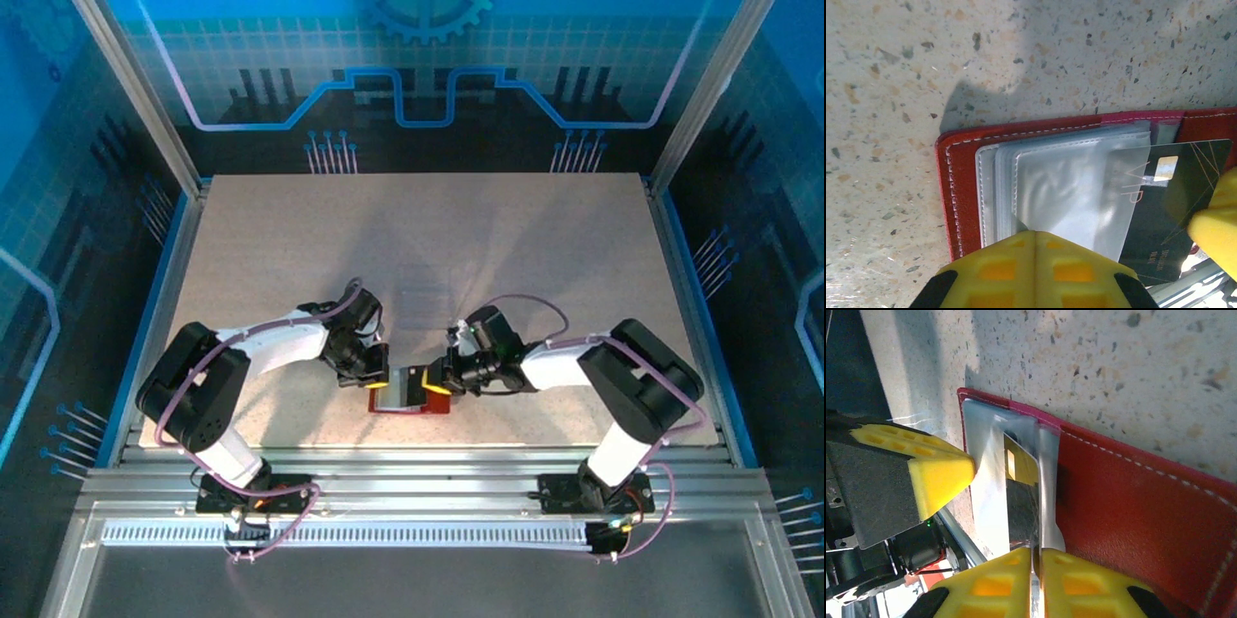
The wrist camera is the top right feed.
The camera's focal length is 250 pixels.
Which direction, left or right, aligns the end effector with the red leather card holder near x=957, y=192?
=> left
